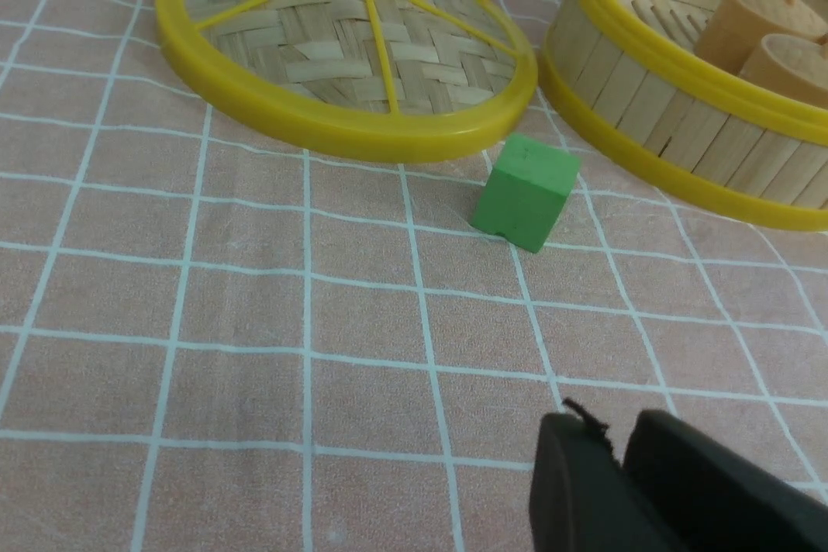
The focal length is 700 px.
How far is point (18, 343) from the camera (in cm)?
21.5
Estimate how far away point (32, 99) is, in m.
0.292
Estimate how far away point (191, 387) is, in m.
0.217
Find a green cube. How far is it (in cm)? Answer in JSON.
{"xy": [525, 193], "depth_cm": 27.9}
